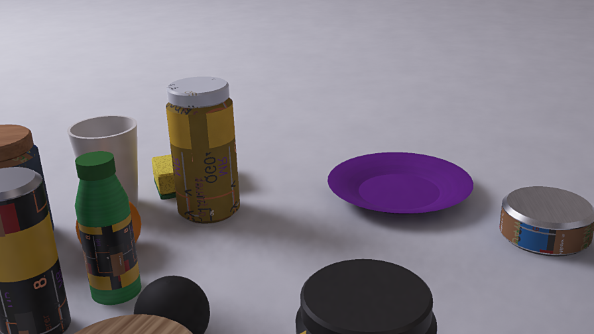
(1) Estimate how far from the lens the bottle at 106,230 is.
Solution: 0.525 m.
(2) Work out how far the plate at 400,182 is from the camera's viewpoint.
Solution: 0.747 m.
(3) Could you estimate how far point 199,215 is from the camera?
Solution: 0.669 m.
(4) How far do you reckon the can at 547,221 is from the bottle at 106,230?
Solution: 0.386 m.
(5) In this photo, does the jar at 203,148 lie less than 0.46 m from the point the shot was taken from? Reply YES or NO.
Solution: NO.
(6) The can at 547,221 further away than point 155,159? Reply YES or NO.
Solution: NO.
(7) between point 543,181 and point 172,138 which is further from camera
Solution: Point 543,181.
